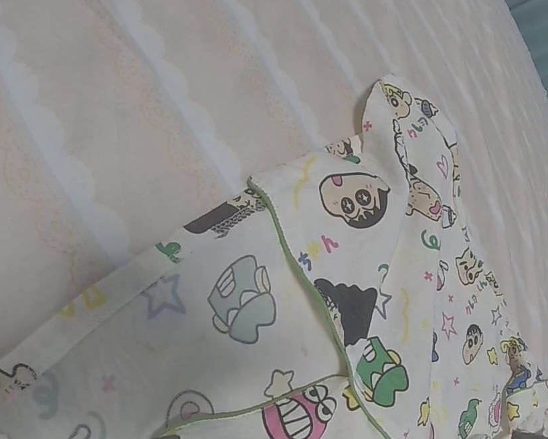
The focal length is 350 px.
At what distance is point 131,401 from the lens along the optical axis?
0.474ft

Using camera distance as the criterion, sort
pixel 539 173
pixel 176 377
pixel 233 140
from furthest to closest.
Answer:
pixel 539 173 → pixel 233 140 → pixel 176 377

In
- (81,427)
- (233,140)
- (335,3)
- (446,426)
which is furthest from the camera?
(335,3)

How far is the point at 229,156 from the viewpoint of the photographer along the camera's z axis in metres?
0.211

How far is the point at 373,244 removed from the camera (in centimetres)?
23.1

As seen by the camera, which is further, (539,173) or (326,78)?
(539,173)

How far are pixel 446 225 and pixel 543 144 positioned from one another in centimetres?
59.5

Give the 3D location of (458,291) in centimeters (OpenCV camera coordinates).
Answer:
(18.5, 7.0, 31.3)

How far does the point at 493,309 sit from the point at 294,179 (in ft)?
0.978

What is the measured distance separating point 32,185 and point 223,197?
0.099m

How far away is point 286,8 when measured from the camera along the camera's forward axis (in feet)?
0.887

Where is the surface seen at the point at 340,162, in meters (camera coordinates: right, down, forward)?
(0.046, -0.041, 0.241)

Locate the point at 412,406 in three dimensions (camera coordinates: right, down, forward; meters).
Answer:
(0.098, 0.136, 0.216)

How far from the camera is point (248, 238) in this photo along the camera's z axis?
0.201 m

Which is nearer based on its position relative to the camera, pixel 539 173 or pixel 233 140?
pixel 233 140

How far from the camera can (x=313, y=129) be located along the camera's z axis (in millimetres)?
253

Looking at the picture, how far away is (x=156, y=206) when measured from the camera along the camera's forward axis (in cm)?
18.1

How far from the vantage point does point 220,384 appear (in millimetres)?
168

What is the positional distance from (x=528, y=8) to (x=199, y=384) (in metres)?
1.505

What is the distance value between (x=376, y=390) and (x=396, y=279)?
0.088 m

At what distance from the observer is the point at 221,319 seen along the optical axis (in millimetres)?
179

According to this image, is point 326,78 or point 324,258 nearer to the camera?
point 324,258

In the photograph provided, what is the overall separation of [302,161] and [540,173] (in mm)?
634
